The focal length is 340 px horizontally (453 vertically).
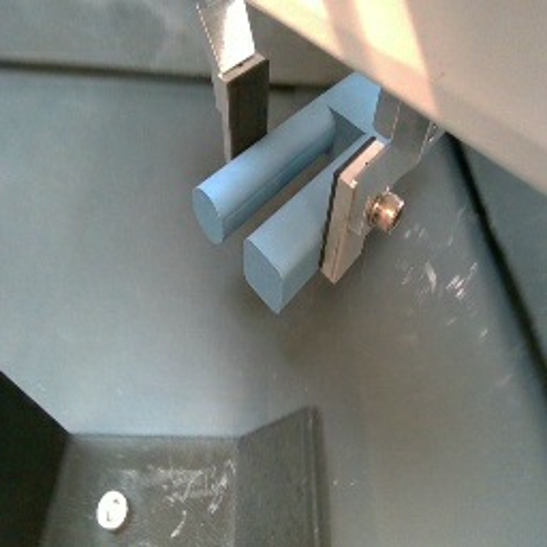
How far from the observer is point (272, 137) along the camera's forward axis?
0.147 m

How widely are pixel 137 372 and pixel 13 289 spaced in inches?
3.16

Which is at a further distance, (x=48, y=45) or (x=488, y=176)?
(x=48, y=45)

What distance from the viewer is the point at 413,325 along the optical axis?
17.9 centimetres

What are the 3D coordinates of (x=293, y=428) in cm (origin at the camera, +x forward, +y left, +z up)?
(12.0, -1.0, -4.1)

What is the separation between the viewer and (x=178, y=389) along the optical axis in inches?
6.16

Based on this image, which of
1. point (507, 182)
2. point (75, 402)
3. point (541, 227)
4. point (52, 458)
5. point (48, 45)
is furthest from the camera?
point (48, 45)

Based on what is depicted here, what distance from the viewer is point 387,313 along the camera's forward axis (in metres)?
0.182

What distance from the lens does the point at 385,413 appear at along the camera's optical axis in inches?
6.17

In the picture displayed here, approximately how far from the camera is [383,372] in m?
0.166

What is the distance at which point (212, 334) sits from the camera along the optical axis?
171 millimetres

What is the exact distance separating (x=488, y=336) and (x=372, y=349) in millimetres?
65

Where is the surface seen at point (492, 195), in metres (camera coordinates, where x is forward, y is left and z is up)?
(0.207, -0.141, 0.038)

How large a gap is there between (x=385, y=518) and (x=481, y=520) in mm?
41

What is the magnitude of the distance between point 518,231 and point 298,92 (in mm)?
170

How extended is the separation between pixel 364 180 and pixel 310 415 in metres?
0.062

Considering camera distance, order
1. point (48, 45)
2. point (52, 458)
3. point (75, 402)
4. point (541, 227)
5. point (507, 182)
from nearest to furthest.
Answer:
1. point (52, 458)
2. point (75, 402)
3. point (541, 227)
4. point (507, 182)
5. point (48, 45)

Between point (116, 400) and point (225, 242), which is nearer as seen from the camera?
point (116, 400)

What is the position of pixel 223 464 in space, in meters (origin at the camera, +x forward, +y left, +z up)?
(0.137, 0.018, -0.058)

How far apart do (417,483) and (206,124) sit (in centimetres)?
21.3

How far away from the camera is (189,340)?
168 millimetres

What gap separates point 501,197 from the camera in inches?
8.00

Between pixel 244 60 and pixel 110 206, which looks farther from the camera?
pixel 110 206
